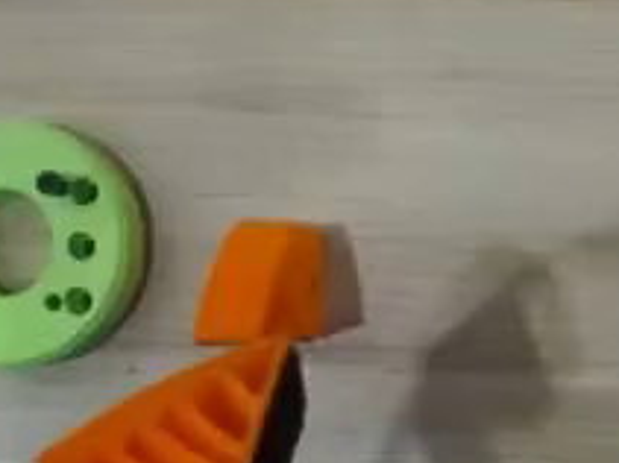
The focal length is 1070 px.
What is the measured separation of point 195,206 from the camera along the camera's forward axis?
0.412 meters

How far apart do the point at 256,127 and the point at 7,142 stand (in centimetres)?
8.5

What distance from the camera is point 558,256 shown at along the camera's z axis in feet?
1.250

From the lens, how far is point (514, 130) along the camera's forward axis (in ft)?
1.274

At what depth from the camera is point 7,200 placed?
1.374ft

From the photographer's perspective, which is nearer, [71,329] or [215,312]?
[215,312]

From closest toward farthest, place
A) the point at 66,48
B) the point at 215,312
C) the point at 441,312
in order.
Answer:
the point at 215,312 → the point at 441,312 → the point at 66,48

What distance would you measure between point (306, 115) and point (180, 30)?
5.6cm

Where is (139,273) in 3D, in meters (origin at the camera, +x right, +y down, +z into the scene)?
(-0.059, 0.016, 0.408)

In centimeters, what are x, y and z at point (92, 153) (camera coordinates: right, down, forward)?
(-7.3, -2.6, 40.2)

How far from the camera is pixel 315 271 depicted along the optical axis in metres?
0.366

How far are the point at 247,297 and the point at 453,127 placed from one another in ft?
0.378

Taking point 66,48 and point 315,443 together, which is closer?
point 315,443

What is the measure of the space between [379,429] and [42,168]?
149mm

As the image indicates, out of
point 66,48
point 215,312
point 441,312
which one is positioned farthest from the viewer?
point 66,48

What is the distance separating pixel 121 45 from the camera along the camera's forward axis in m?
0.423

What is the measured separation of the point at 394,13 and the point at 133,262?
13.0 cm

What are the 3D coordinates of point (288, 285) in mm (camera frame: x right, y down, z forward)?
(-6, 17, 338)

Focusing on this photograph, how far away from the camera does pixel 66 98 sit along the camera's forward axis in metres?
0.426

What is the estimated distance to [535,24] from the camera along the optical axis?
390 millimetres

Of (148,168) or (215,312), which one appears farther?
(148,168)

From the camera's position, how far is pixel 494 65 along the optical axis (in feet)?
1.286

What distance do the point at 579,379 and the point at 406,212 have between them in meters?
0.088
